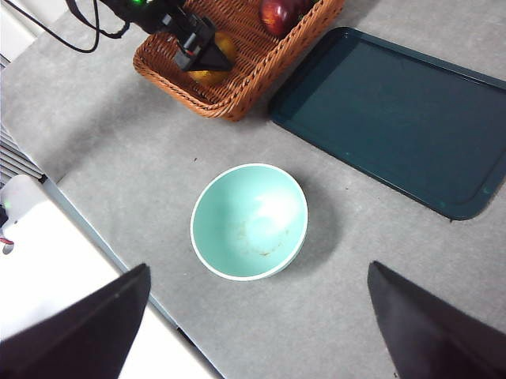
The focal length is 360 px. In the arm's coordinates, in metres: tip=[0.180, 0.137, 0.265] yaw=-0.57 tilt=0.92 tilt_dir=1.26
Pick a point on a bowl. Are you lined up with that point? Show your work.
Bowl: pixel (249, 222)
Where the gripper would land, going straight down: (342, 344)
Error right in the picture ≈ -0.090 m
Error up in the picture ≈ 0.129 m
Picture right, in the arm's axes = (cos(yaw), sin(yaw)) = (cos(-0.57), sin(-0.57)) = (0.842, -0.540)
Picture up, in the arm's axes = (-sin(yaw), cos(yaw)) = (0.540, 0.842)
Move = error right × picture right + error up × picture up = -0.090 × (0.842, -0.540) + 0.129 × (0.540, 0.842) = (-0.006, 0.157) m
Goal = tip + move = (0.180, 0.137) + (-0.006, 0.157) = (0.174, 0.294) m
Length of the move = √((-0.006)² + 0.157²) = 0.157 m
Lined up (within 0.02 m)? 0.157 ≥ 0.02, so no
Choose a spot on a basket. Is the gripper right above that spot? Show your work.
Basket: pixel (238, 71)
Where the gripper would land, going straight down: (342, 344)
Error right in the picture ≈ -0.101 m
Error up in the picture ≈ 0.344 m
Picture right, in the arm's axes = (cos(yaw), sin(yaw)) = (cos(-0.57), sin(-0.57)) = (0.842, -0.540)
Picture up, in the arm's axes = (-sin(yaw), cos(yaw)) = (0.540, 0.842)
Move = error right × picture right + error up × picture up = -0.101 × (0.842, -0.540) + 0.344 × (0.540, 0.842) = (0.101, 0.344) m
Goal = tip + move = (0.180, 0.137) + (0.101, 0.344) = (0.281, 0.481) m
Length of the move = √(0.101² + 0.344²) = 0.359 m
Lined up (within 0.02 m)? 0.359 ≥ 0.02, so no
